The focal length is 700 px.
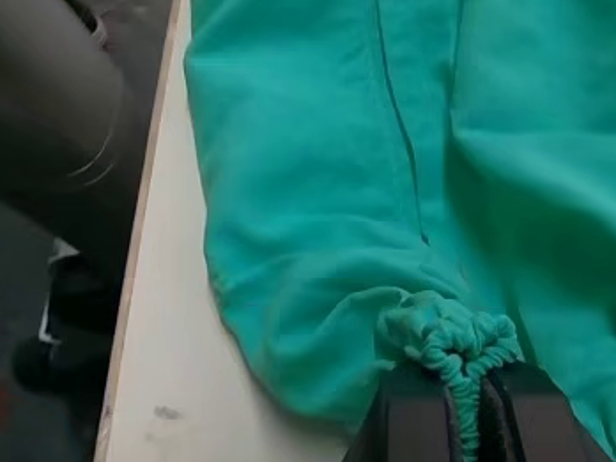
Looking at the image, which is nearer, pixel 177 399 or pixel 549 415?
pixel 549 415

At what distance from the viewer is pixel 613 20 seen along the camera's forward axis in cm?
14.7

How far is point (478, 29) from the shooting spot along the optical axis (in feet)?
0.473

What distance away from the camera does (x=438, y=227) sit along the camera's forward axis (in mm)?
126

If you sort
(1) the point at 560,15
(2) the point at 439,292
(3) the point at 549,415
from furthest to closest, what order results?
(1) the point at 560,15 → (2) the point at 439,292 → (3) the point at 549,415

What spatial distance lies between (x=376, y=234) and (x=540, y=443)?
0.200 feet

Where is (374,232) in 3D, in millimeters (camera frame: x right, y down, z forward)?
(12, 0, 124)

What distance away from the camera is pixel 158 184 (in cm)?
15.9

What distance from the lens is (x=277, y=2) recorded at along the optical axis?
0.157m

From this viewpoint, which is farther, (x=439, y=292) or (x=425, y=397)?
(x=439, y=292)

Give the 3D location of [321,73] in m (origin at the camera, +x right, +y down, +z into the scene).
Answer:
(0.003, -0.032, 0.150)

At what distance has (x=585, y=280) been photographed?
111 mm

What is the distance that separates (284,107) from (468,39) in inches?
1.57

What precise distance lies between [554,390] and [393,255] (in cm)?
4.3

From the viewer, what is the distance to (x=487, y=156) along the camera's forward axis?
12.6 cm

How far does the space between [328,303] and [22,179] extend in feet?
1.033

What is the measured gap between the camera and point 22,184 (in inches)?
15.48

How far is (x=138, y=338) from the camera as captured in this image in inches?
5.61

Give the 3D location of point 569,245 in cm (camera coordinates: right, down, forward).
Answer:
(4.4, 0.2, 11.4)

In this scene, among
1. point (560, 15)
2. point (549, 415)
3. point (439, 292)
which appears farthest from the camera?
point (560, 15)

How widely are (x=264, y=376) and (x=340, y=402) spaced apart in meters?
0.022

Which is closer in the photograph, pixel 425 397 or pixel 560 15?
pixel 425 397
